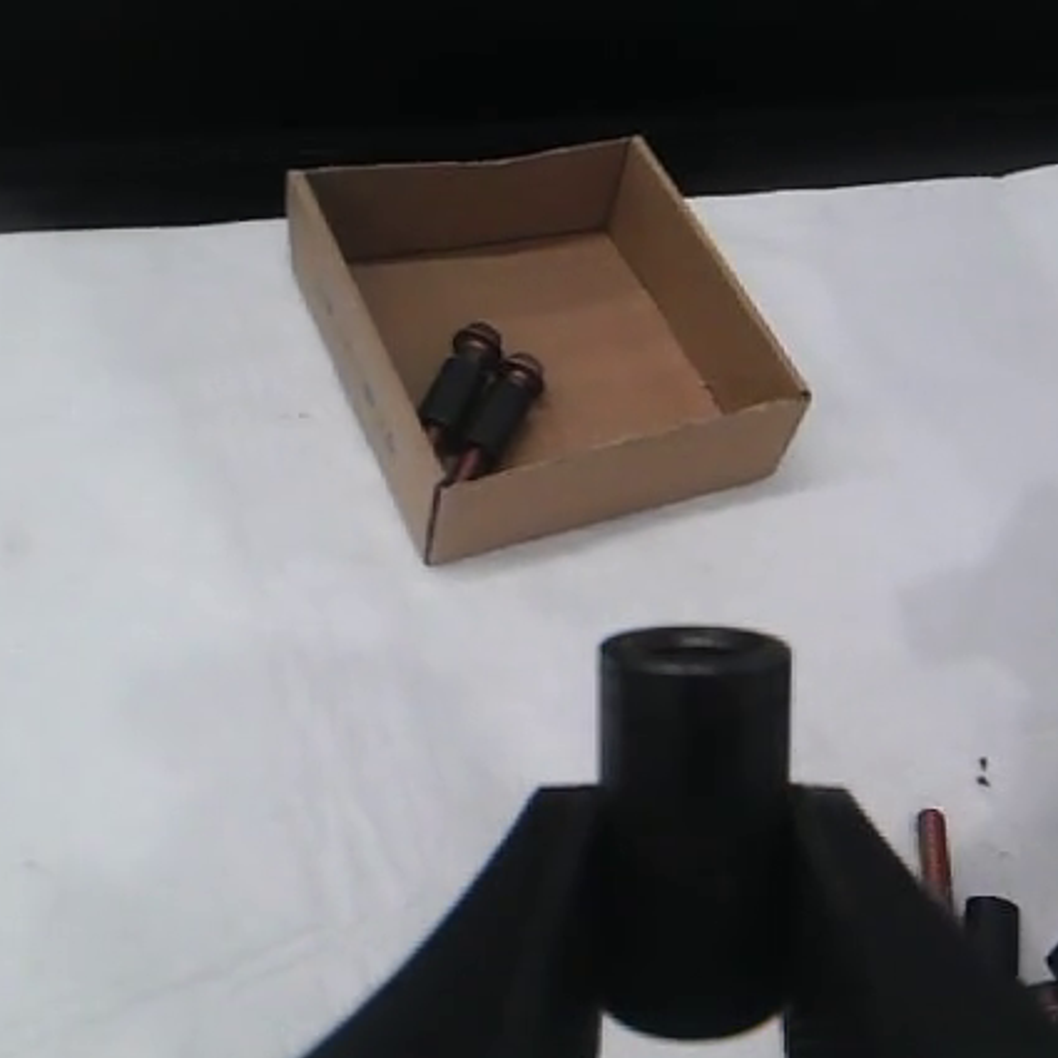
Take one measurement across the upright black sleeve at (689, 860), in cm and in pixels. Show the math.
Actual span ≈ 3.7 cm
Opposite edges: (689, 626), (689, 1039)
Span in the image = 1039 - 626 = 413 px
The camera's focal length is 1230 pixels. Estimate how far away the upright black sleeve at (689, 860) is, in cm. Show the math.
Depth = focal length * actual span / span in the image = 1230 * 3.7 / 413 = 11.0 cm
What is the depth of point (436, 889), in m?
0.367
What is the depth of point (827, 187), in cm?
62.0
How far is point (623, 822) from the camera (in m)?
0.109
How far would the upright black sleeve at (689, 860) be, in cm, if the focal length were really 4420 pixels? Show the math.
Depth = focal length * actual span / span in the image = 4420 * 3.7 / 413 = 39.6 cm
